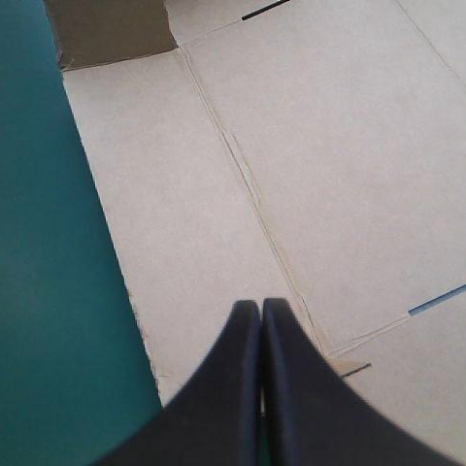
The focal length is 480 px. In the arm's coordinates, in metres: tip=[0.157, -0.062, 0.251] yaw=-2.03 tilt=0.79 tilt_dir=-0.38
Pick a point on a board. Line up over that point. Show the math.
Board: pixel (387, 175)
Where the gripper would land: (290, 387)
Gap right in the picture ≈ 0.075 m
Gap up in the picture ≈ 0.137 m
Picture right, in the arm's axes = (cos(yaw), sin(yaw)) = (cos(-2.03), sin(-2.03)) = (-0.443, -0.896)
Picture up, in the arm's axes = (-sin(yaw), cos(yaw)) = (0.896, -0.443)
Move = gap right × picture right + gap up × picture up = 0.075 × (-0.443, -0.896) + 0.137 × (0.896, -0.443) = (0.090, -0.128) m
Target = tip + move = (0.157, -0.062) + (0.090, -0.128) = (0.247, -0.190) m
Distance to move = √(0.090² + (-0.128)²) = 0.156 m
Lined up to begin with (within 0.02 m)? 0.156 ≥ 0.02, so no
